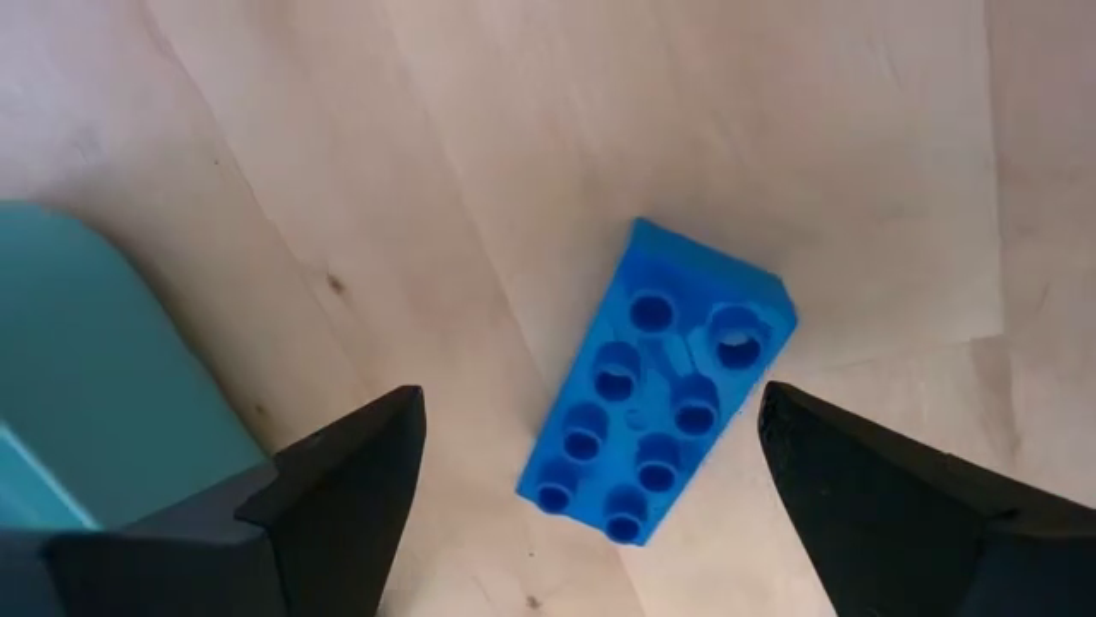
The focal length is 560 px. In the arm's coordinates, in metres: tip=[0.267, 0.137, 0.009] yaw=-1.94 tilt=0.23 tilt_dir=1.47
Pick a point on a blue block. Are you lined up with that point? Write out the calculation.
Blue block: pixel (656, 384)
Going straight down, the gripper lands at: (609, 387)
Error right in the picture ≈ 0.009 m
Error up in the picture ≈ 0.000 m
Picture right, in the arm's axes = (cos(yaw), sin(yaw)) = (cos(-1.94), sin(-1.94)) = (-0.361, -0.933)
Picture up, in the arm's axes = (-sin(yaw), cos(yaw)) = (0.933, -0.361)
Move = error right × picture right + error up × picture up = 0.009 × (-0.361, -0.933) + 0.000 × (0.933, -0.361) = (-0.003, -0.008) m
New position = tip + move = (0.267, 0.137) + (-0.003, -0.008) = (0.264, 0.129) m
Length of the move = √((-0.003)² + (-0.008)²) = 0.009 m
Lined up (within 0.02 m)? 0.009 < 0.02, so yes
